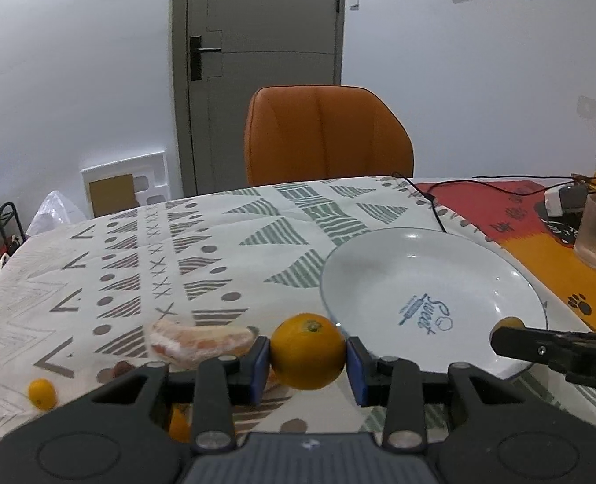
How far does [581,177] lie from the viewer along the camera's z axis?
503 mm

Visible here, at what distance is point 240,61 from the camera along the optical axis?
1.447 m

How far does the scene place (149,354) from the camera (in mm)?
236

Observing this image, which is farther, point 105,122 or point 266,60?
point 266,60

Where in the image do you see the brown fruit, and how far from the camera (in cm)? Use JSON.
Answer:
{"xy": [508, 323], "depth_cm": 17.3}

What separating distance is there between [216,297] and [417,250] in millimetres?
209

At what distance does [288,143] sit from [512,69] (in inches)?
28.30

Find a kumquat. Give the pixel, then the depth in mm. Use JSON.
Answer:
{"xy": [42, 393], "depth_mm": 170}

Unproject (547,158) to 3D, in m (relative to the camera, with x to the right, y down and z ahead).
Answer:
(0.694, -0.251, 0.700)

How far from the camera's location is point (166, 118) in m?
1.457

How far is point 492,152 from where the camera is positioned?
0.896 metres

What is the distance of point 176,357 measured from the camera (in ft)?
0.724

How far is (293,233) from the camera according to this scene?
40.0cm

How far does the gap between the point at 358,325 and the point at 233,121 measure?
1.553m

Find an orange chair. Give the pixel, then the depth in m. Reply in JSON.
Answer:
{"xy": [326, 135], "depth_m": 0.823}

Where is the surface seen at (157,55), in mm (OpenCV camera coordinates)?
(-678, -909, 1285)

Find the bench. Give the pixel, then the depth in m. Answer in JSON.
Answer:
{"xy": [234, 218], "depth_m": 0.430}

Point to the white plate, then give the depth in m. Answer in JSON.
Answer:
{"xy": [428, 254], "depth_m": 0.330}

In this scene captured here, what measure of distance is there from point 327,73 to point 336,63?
0.083m

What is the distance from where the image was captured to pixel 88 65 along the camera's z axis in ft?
3.823

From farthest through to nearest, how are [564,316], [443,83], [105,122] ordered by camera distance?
[105,122], [443,83], [564,316]

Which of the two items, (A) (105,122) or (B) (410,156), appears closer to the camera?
(B) (410,156)
